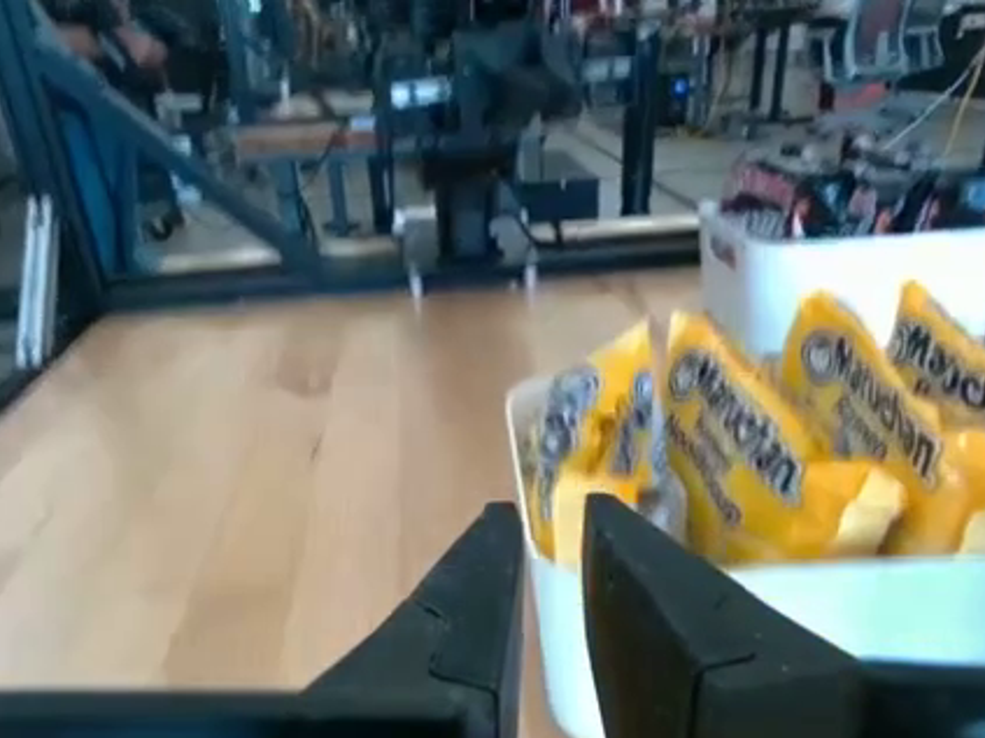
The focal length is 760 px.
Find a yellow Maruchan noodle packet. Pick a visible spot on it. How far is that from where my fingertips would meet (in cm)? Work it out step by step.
Where the fingertips would meet: at (539, 546), depth: about 10.9 cm
Yellow Maruchan noodle packet: at (783, 504), depth: about 22.9 cm
Forward = object depth - fingertip depth = 22.9 - 10.9 = 12.0 cm
Right of the fingertips: about 8.5 cm
Down from the fingertips: about 0.8 cm
Straight-line distance = sqrt(forward^2 + right^2 + down^2) = sqrt(12.0^2 + 8.5^2 + 0.8^2) = 14.7 cm
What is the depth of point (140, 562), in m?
0.366
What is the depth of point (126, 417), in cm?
50.9
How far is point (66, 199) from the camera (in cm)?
65.4
